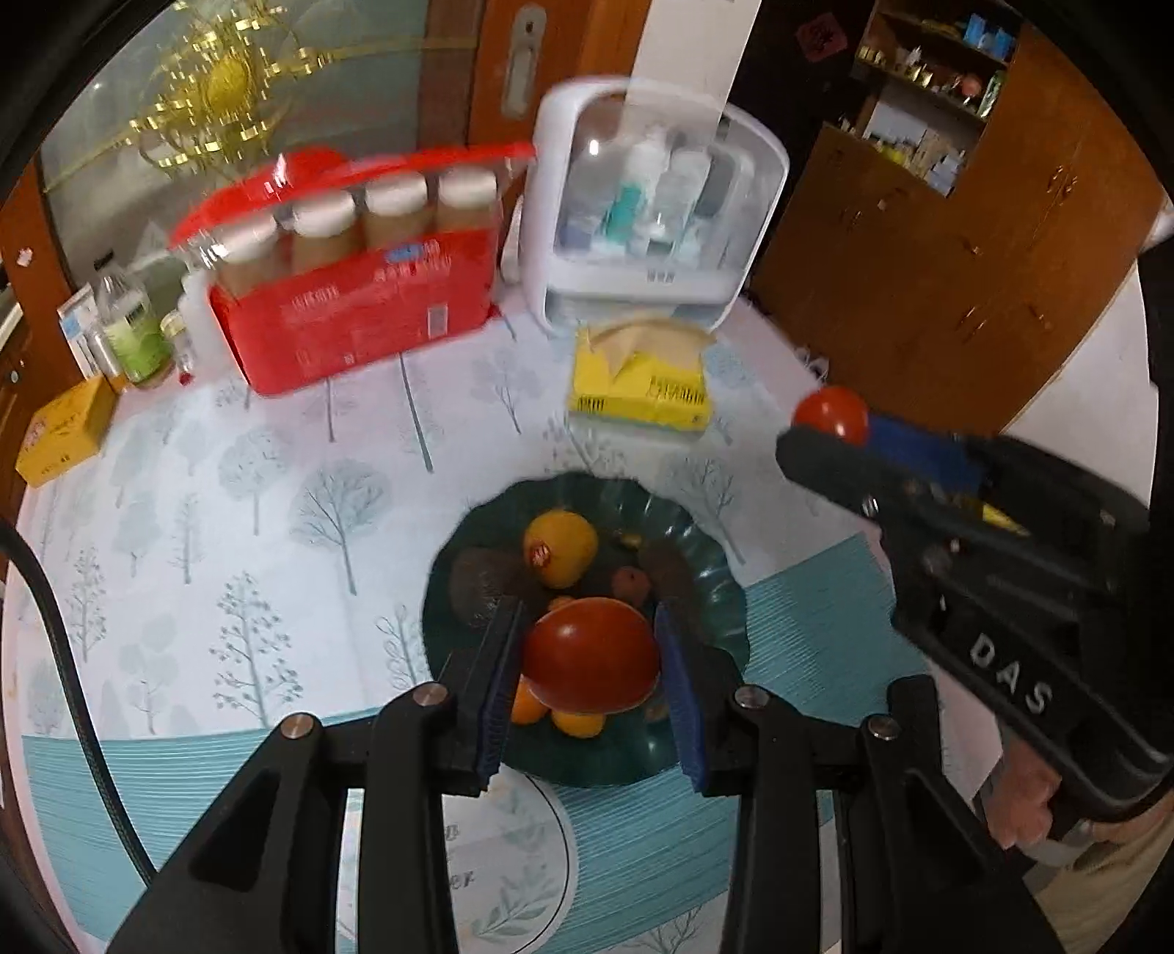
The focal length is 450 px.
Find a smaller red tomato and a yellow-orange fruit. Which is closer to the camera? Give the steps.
Smaller red tomato: pixel (830, 414), depth ≈ 11.8 cm
Yellow-orange fruit: pixel (559, 547), depth ≈ 29.8 cm
Depths: 11.8 < 29.8
Closer to the camera: smaller red tomato
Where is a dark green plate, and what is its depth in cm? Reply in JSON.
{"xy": [715, 587], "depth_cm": 33.2}
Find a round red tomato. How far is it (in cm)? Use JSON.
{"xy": [591, 664], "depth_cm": 10.1}
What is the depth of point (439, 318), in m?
0.417
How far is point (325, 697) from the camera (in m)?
0.254
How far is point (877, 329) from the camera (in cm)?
141.8
